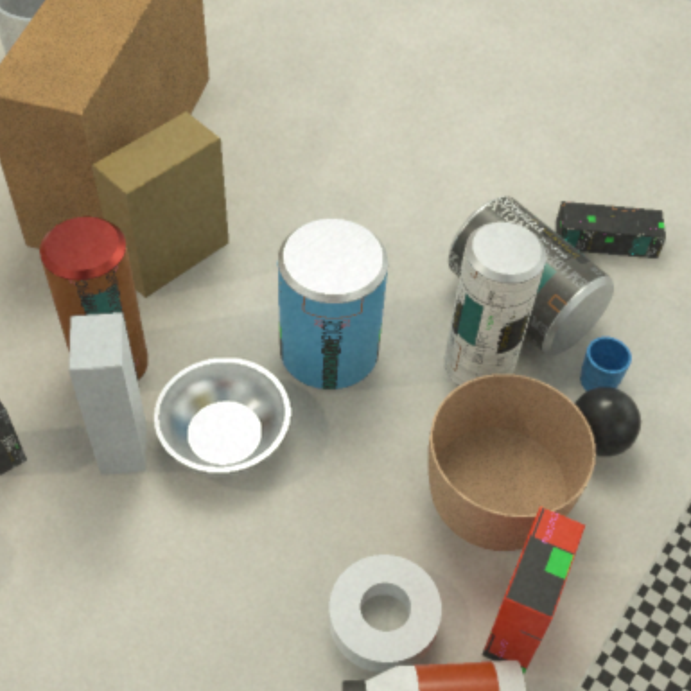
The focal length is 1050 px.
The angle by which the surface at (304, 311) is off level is 90 deg.
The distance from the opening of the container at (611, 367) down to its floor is 3 centimeters.
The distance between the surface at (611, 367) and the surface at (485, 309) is 15 centimeters.
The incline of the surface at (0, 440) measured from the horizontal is 90 deg.
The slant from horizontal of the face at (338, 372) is 90 deg.
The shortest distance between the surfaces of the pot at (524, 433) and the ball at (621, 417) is 1 centimeter.
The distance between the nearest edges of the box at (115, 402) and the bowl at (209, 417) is 1 centimeter.
